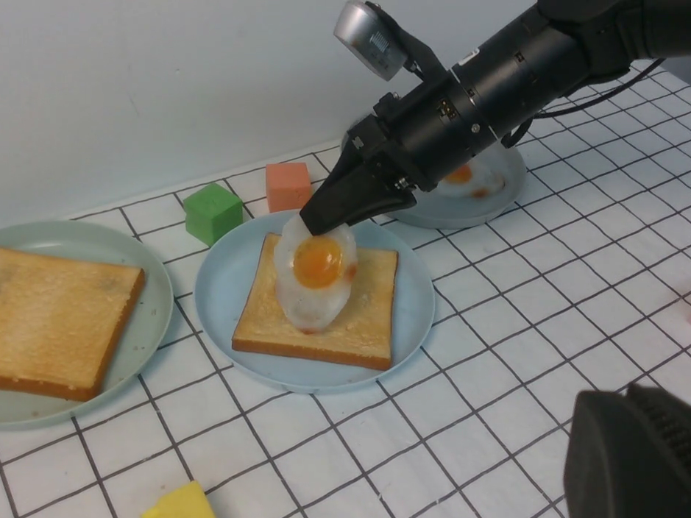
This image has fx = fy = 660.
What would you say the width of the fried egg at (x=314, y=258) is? approximately 5.5 cm
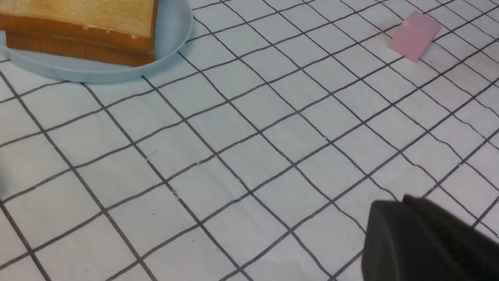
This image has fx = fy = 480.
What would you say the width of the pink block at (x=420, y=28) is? approximately 3.4 cm
